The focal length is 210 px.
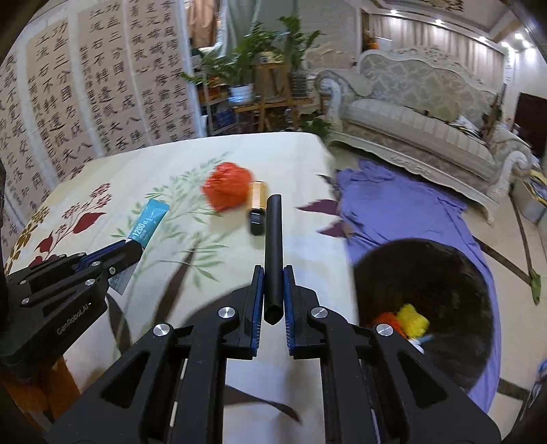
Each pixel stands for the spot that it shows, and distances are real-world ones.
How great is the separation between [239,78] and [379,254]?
4.599 feet

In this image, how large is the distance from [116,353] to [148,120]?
1161 mm

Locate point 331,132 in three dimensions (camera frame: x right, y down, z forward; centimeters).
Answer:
(48.3, -74.4, 161.5)

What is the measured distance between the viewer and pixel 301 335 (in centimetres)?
6.9

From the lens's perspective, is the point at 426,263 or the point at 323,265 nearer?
the point at 323,265

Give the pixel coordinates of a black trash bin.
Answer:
(423, 293)

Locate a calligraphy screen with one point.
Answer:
[85,85]

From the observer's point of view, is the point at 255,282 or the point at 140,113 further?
the point at 140,113

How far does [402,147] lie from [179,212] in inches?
61.93

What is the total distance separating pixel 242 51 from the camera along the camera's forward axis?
3.334ft

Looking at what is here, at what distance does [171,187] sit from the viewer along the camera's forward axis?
0.306 meters

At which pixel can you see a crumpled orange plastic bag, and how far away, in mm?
(227, 189), 230 mm

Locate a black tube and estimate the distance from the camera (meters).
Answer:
(274, 246), 0.130 meters

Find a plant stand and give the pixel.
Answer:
(269, 88)

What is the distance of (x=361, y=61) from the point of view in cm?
163.0

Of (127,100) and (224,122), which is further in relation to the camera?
(224,122)

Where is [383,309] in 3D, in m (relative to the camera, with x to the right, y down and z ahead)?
(0.198, 0.161, 0.322)

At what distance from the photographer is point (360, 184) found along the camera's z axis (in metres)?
1.324

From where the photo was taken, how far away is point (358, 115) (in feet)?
4.503

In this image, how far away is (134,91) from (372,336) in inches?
48.95

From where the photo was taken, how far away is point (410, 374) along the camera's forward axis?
45 millimetres

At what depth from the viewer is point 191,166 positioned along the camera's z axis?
35.3 cm

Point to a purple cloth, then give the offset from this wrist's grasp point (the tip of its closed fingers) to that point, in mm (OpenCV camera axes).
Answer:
(392,208), offset (717, -112, 1007)
